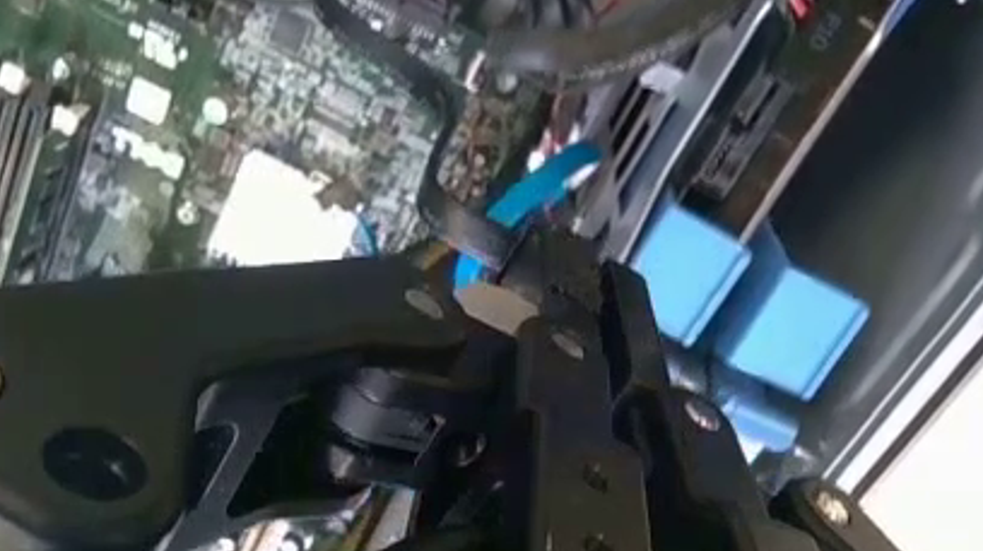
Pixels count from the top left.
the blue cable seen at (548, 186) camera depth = 24.1 centimetres
